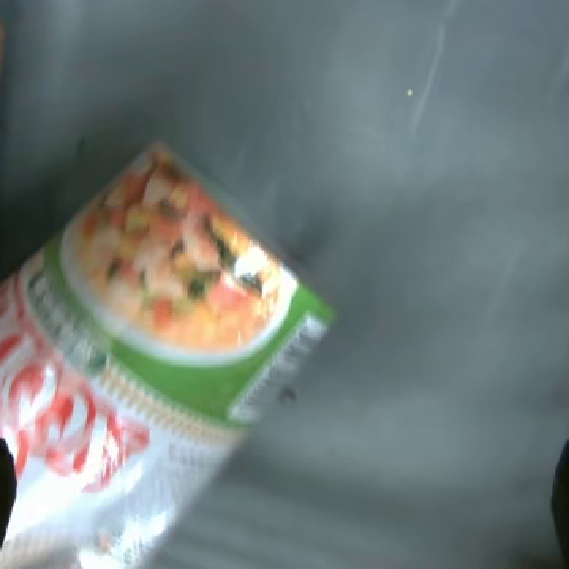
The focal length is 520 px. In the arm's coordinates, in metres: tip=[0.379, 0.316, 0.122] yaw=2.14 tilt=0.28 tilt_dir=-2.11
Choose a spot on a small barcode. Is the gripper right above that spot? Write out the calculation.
Small barcode: at (275, 376)
Spot straight below the gripper: (291, 386)
Error right in the picture ≈ -0.005 m
Error up in the picture ≈ 0.002 m
Picture right, in the arm's axes = (cos(yaw), sin(yaw)) = (cos(2.14), sin(2.14)) = (-0.539, 0.842)
Picture up, in the arm's axes = (-sin(yaw), cos(yaw)) = (-0.842, -0.539)
Move = error right * picture right + error up * picture up = -0.005 * (-0.539, 0.842) + 0.002 * (-0.842, -0.539) = (0.001, -0.005) m
Goal = tip + move = (0.379, 0.316) + (0.001, -0.005) = (0.380, 0.311) m
Distance to move = sqrt(0.001^2 + (-0.005)^2) = 0.005 m
Lined up (within 0.02 m)? 0.005 < 0.02, so yes
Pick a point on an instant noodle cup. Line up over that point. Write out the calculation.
Instant noodle cup: at (117, 362)
Spot straight below the gripper: (291, 386)
Error right in the picture ≈ -0.040 m
Error up in the picture ≈ 0.010 m
Picture right, in the arm's axes = (cos(yaw), sin(yaw)) = (cos(2.14), sin(2.14)) = (-0.539, 0.842)
Picture up, in the arm's axes = (-sin(yaw), cos(yaw)) = (-0.842, -0.539)
Move = error right * picture right + error up * picture up = -0.040 * (-0.539, 0.842) + 0.010 * (-0.842, -0.539) = (0.013, -0.039) m
Goal = tip + move = (0.379, 0.316) + (0.013, -0.039) = (0.392, 0.277) m
Distance to move = sqrt(0.013^2 + (-0.039)^2) = 0.041 m
Already lined up (within 0.02 m)? 0.041 >= 0.02, so no
